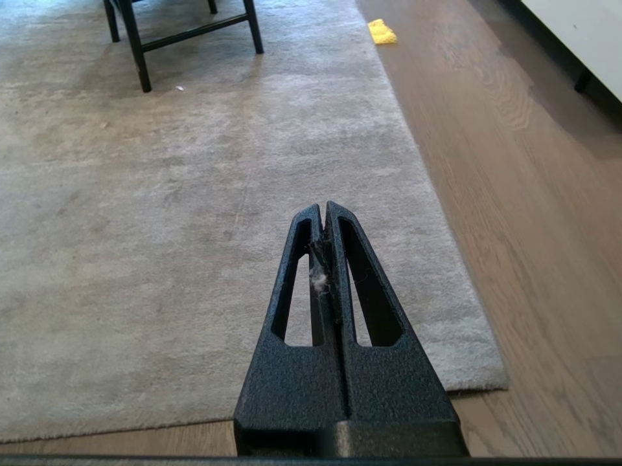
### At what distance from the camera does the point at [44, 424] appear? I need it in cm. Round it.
68 cm

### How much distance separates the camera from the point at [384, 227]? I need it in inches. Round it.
37 in

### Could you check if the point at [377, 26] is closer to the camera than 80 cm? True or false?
False

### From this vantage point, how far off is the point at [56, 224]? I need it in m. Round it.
0.93 m

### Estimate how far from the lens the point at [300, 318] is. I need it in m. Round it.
0.72 m

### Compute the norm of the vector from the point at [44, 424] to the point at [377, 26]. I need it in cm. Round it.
150 cm

